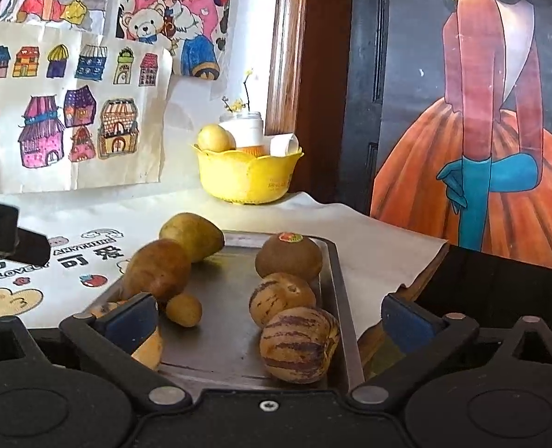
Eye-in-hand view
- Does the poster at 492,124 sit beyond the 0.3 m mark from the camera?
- Yes.
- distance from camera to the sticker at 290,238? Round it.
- 0.32 m.
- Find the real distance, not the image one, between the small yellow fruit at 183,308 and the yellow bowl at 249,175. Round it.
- 0.36 m.
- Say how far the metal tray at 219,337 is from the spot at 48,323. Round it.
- 0.14 m.
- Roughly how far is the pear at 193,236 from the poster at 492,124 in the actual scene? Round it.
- 0.70 m.
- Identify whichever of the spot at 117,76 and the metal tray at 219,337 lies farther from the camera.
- The spot at 117,76.
